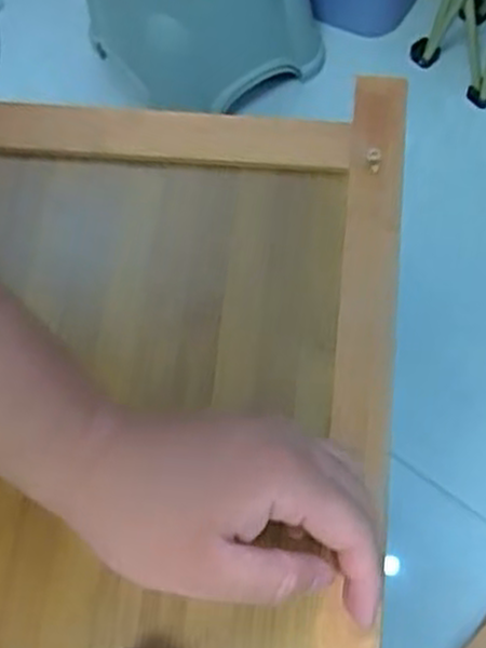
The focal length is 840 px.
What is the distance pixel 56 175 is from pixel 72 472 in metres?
0.228

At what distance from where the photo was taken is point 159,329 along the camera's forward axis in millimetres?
453

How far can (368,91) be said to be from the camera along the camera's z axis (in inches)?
18.55

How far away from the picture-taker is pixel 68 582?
39.1 centimetres

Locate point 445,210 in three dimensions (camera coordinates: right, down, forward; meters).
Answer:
(0.315, -0.177, 1.279)

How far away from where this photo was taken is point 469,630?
95.5 cm

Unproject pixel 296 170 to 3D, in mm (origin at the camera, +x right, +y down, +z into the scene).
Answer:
(31, -85, 467)

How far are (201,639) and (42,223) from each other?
0.239m

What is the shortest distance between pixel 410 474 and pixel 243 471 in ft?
2.640

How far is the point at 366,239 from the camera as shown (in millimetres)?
442

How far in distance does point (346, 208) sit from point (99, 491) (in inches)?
8.36

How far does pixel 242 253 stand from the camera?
45.4 cm

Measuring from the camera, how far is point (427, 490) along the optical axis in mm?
1055

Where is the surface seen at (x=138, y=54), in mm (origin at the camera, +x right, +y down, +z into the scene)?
(-146, -388, 1247)

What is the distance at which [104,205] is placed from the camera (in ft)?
1.570

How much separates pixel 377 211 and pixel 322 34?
3.162 feet

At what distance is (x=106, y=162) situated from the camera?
1.589ft
